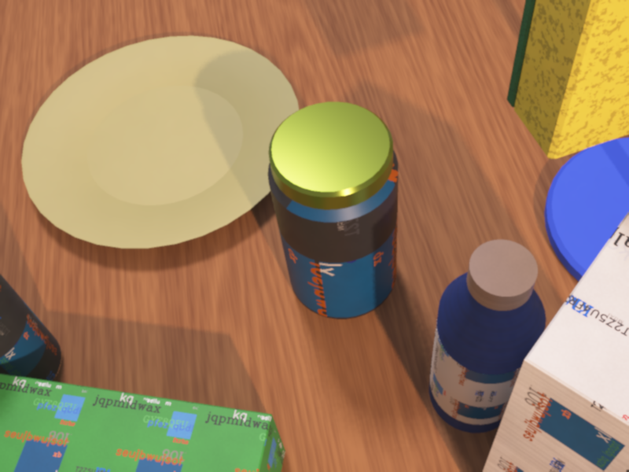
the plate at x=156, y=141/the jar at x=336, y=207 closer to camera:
The jar.
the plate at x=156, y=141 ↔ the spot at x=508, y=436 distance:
37.2 centimeters.
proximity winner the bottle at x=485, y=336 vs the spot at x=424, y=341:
The bottle at x=485, y=336.
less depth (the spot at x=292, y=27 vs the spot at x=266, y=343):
The spot at x=266, y=343.
